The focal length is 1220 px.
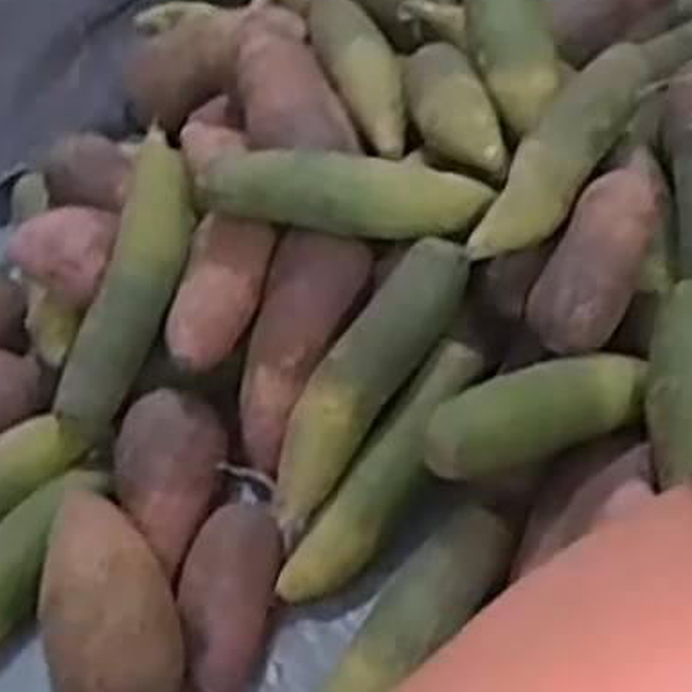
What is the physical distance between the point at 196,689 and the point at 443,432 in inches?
9.00

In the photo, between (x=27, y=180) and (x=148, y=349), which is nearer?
(x=148, y=349)

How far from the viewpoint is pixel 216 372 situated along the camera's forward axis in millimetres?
881

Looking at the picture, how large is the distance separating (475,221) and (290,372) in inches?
6.52

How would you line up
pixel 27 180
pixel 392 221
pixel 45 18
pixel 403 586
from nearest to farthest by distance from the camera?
pixel 403 586 → pixel 392 221 → pixel 27 180 → pixel 45 18

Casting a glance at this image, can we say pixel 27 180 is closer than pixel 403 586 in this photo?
No

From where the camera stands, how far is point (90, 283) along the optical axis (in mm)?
921

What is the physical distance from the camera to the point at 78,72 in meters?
1.185

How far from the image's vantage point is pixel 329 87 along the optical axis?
1.007 m

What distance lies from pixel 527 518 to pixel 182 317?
0.275 metres

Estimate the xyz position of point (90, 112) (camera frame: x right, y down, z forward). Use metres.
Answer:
(-0.246, -0.225, 1.188)

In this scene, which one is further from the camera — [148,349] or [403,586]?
[148,349]

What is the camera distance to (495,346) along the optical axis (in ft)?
2.944

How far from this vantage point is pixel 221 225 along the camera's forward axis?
88.9 cm

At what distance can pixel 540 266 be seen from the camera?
830 millimetres

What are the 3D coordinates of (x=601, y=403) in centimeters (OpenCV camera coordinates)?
(16.3, 3.7, 77.4)

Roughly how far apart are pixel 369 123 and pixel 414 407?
0.262 meters

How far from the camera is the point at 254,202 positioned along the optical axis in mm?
864

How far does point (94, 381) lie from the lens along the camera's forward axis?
0.854 m

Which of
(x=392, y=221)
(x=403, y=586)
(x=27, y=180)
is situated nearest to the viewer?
(x=403, y=586)

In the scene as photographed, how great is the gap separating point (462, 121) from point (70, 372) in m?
0.336

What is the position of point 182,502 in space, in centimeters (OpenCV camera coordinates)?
(-11.0, 10.5, 82.1)

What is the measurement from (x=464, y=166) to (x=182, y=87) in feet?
1.080
